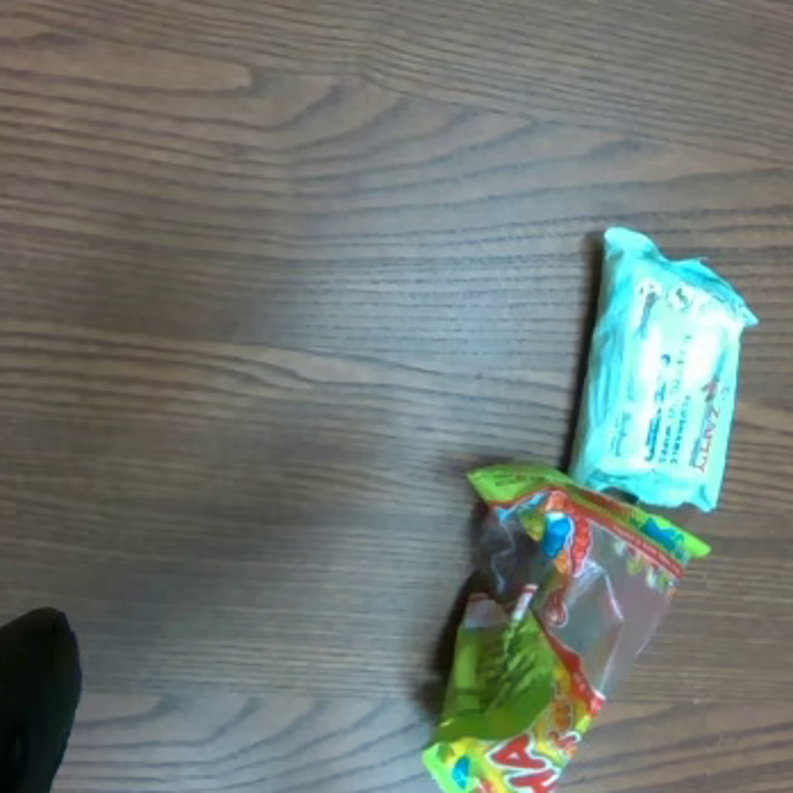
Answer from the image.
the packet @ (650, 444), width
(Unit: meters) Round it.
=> 0.07
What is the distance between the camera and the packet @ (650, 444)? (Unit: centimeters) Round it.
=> 34
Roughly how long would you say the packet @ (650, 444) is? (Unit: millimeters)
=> 113
